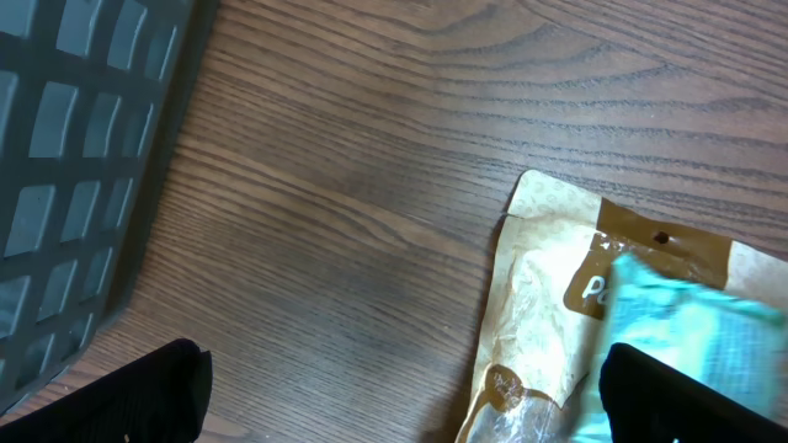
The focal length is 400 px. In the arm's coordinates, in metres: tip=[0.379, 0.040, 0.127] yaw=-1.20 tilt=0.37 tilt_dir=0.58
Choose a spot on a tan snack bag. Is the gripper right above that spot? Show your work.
Tan snack bag: at (568, 233)
Where the gripper would land: (414, 257)
Offset right in the image ≈ 0.080 m
Offset up in the image ≈ 0.018 m
Image right, in the arm's axes = (cos(yaw), sin(yaw)) = (cos(-1.20), sin(-1.20)) = (0.362, -0.932)
Image up, in the arm's axes = (-sin(yaw), cos(yaw)) = (0.932, 0.362)
Move = offset right × image right + offset up × image up = 0.080 × (0.362, -0.932) + 0.018 × (0.932, 0.362) = (0.046, -0.068) m
New position = tip + move = (0.379, 0.040) + (0.046, -0.068) = (0.425, -0.028) m
Length of the move = √(0.046² + (-0.068)²) = 0.082 m
Lined up (within 0.02 m)? 0.082 ≥ 0.02, so no
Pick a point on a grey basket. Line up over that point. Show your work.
Grey basket: at (91, 51)
Where the gripper would land: (414, 257)
Offset right in the image ≈ -0.112 m
Offset up in the image ≈ 0.089 m
Image right, in the arm's axes = (cos(yaw), sin(yaw)) = (cos(-1.20), sin(-1.20)) = (0.362, -0.932)
Image up, in the arm's axes = (-sin(yaw), cos(yaw)) = (0.932, 0.362)
Move = offset right × image right + offset up × image up = -0.112 × (0.362, -0.932) + 0.089 × (0.932, 0.362) = (0.042, 0.137) m
New position = tip + move = (0.379, 0.040) + (0.042, 0.137) = (0.421, 0.177) m
Length of the move = √(0.042² + 0.137²) = 0.143 m
Lined up to begin with (within 0.02 m)? 0.143 ≥ 0.02, so no
